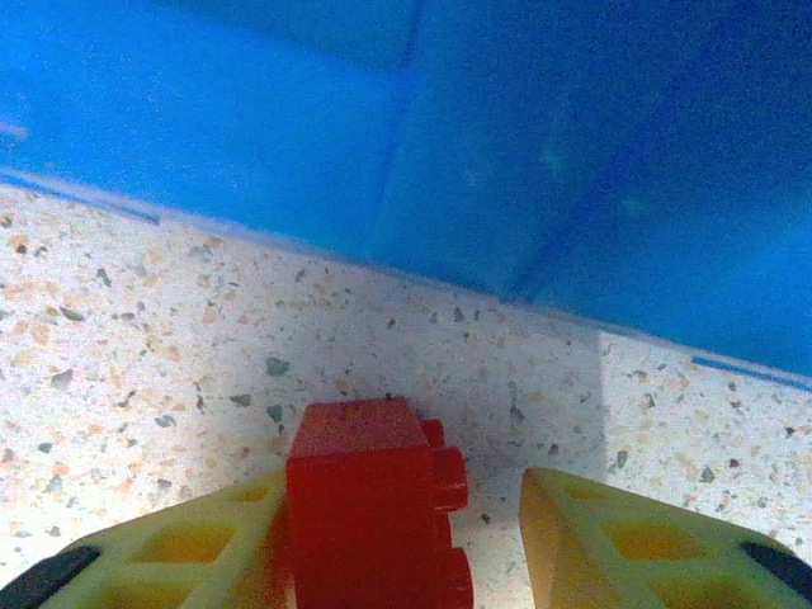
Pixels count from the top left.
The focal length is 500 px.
### Q: how far are the fingertips from the red brick?
A: 280 mm
B: 29 mm
C: 62 mm
D: 132 mm
B: 29 mm

